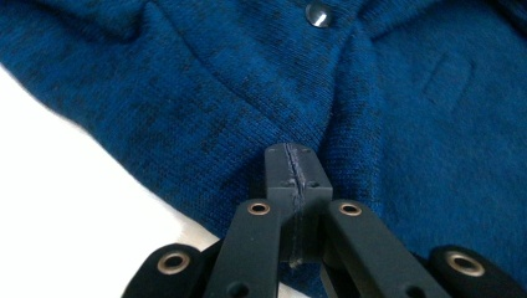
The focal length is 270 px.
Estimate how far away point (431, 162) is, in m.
0.13
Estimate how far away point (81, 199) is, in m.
0.11
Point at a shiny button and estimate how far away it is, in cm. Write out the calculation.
Pixel: (318, 15)
Edges: (306, 14), (331, 14)
Apparent size = 331 - 306 = 25 px
True size ~ 1.3 cm
Depth = focal length * true size / apparent size = 270 * 1.3 / 25 = 14.0 cm
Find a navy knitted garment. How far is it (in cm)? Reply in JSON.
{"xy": [194, 82], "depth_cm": 12.1}
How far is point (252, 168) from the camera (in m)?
0.10
